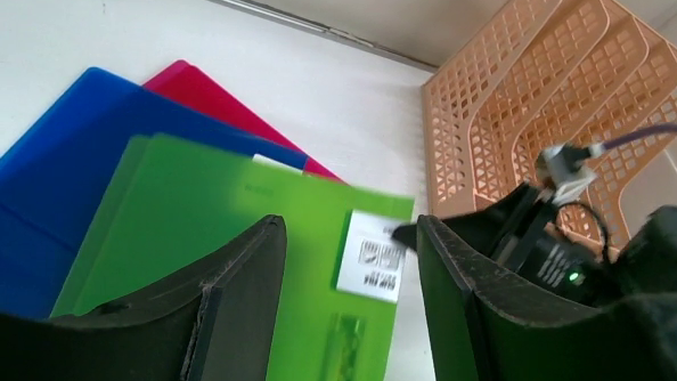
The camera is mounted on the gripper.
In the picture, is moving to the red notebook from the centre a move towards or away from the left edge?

towards

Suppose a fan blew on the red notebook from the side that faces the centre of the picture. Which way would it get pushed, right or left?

left

